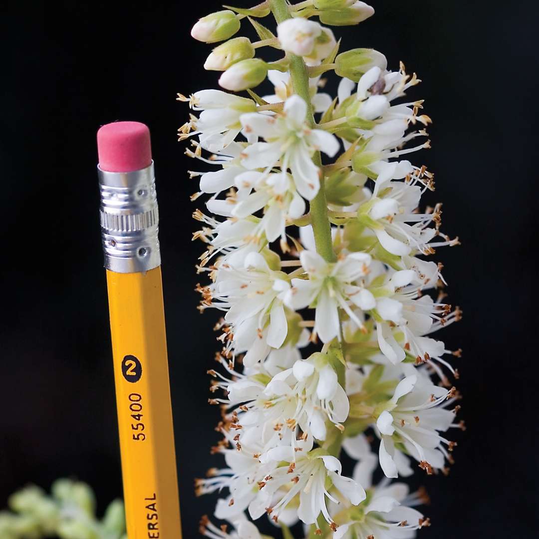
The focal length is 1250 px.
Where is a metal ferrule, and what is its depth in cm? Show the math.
Pixel: (130, 220)
Endpoints: (127, 172), (133, 273)
Size in the image = √((133 - 127)² + (273 - 172)²) = 101 px
True size ≈ 1.2 cm
Distance from the camera = focal length × true size / size in the image = 1250 × 1.2 / 101 = 14.9 cm
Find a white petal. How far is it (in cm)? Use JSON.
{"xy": [327, 317], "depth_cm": 15.1}
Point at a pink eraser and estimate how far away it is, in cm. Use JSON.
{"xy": [124, 146], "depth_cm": 15.1}
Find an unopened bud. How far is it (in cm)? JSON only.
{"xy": [358, 62], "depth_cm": 15.6}
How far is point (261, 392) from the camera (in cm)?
16.2
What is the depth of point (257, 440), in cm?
16.3
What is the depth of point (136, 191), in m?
0.152
